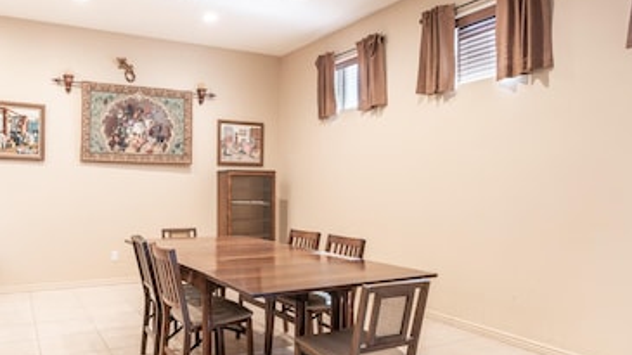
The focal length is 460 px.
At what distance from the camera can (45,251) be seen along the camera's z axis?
4.83m

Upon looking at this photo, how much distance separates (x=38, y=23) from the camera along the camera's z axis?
4856 millimetres

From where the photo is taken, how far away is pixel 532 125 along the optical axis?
3769mm

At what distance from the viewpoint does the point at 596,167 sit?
3404 mm

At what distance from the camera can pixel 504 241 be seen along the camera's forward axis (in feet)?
12.9

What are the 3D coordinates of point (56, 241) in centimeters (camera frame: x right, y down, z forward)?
(-301, 74, 491)

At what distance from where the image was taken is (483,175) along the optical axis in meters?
4.08

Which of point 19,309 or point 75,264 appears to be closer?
point 19,309

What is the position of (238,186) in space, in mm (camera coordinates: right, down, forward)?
(-1036, 114, 5897)

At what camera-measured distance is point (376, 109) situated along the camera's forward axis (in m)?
5.08

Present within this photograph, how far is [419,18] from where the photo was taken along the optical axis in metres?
4.62

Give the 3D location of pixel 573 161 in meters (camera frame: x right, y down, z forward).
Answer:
(1.70, -0.10, 3.52)

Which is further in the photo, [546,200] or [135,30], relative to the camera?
[135,30]

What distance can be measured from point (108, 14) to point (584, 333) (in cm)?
507

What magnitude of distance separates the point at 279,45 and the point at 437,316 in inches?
151

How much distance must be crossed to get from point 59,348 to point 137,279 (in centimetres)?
235

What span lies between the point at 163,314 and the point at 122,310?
1.74 metres

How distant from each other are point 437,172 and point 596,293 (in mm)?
1529

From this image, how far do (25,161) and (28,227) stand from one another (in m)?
0.75

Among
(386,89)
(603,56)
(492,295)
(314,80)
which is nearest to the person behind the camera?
(603,56)

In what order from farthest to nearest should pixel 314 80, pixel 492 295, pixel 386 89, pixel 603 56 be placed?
1. pixel 314 80
2. pixel 386 89
3. pixel 492 295
4. pixel 603 56

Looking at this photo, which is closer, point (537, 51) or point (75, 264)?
point (537, 51)

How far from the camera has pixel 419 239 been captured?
4594mm
